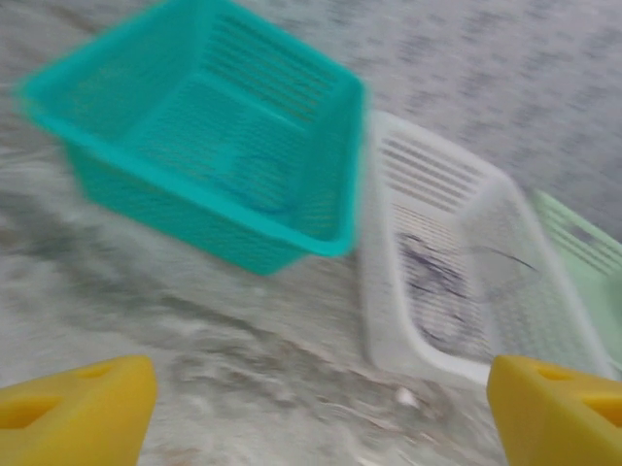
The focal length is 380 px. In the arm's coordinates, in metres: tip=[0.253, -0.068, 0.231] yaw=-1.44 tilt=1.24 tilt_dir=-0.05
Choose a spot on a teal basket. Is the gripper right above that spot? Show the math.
Teal basket: at (208, 126)
Spot straight below the gripper: below the picture
Error right in the picture ≈ -0.048 m
Error up in the picture ≈ 0.381 m
Picture right, in the arm's axes = (cos(yaw), sin(yaw)) = (cos(-1.44), sin(-1.44)) = (0.130, -0.991)
Picture up, in the arm's axes = (-sin(yaw), cos(yaw)) = (0.991, 0.130)
Move = error right × picture right + error up × picture up = -0.048 × (0.130, -0.991) + 0.381 × (0.991, 0.130) = (0.371, 0.097) m
New position = tip + move = (0.253, -0.068) + (0.371, 0.097) = (0.624, 0.029) m
Length of the move = √(0.371² + 0.097²) = 0.383 m
Lined up (within 0.02 m)? 0.383 ≥ 0.02, so no
